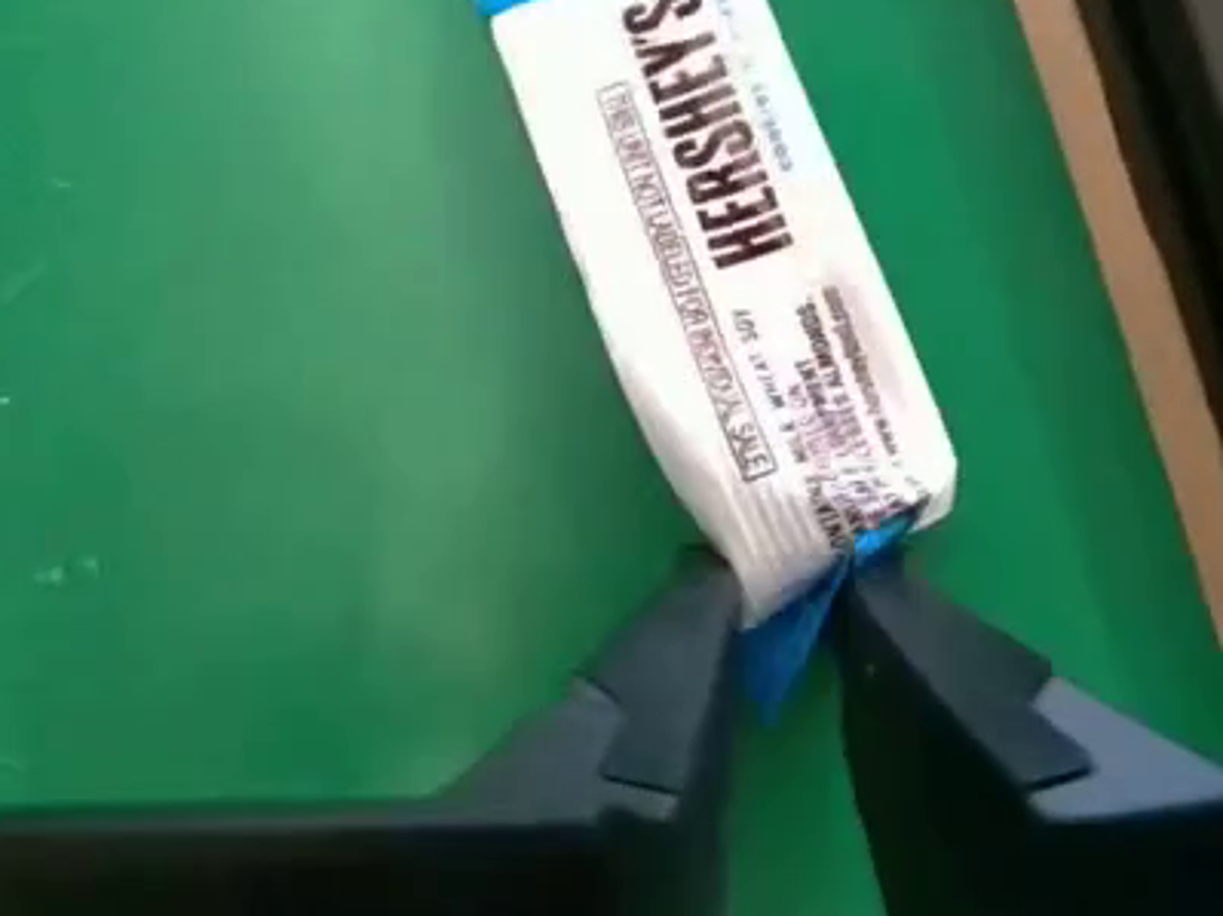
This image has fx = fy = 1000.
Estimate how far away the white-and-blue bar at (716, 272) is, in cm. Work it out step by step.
Physical size ≈ 2.7 cm
Opposite edges: (596, 316), (858, 221)
Size in pixels = sqrt((858 - 596)^2 + (316 - 221)^2) = 279 px
Depth = focal length * physical size / size in pixels = 1000 * 2.7 / 279 = 9.7 cm
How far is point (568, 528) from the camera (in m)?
0.10
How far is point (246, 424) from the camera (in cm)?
10.3
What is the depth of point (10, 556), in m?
0.10
